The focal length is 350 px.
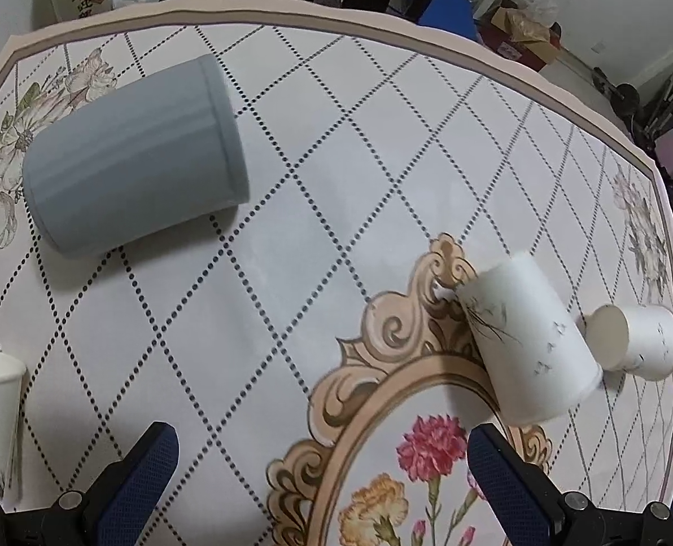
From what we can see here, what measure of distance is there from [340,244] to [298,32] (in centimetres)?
19.7

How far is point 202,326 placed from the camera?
17.6cm

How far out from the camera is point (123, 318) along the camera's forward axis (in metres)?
0.167

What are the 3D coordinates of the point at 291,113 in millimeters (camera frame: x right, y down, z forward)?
(-29, -110, 220)

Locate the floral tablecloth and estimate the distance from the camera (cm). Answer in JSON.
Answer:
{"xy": [324, 214], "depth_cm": 20.7}

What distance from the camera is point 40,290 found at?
0.517ft

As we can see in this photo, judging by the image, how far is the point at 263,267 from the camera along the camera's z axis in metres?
0.191

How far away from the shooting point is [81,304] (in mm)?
163

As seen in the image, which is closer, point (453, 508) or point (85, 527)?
point (85, 527)

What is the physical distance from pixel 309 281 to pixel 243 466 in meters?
0.110

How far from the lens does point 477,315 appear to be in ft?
0.594

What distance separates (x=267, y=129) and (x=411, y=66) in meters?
0.146

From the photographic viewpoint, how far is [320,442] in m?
0.175

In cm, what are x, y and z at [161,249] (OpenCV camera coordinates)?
(-9.9, -1.6, 18.1)

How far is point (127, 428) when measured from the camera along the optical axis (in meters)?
0.153

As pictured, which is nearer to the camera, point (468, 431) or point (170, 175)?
point (170, 175)

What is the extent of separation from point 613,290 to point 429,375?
23.1 centimetres

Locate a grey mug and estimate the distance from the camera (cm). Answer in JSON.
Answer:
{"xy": [133, 156], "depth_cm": 11.8}

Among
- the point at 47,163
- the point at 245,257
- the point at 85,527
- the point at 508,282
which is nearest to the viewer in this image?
the point at 85,527
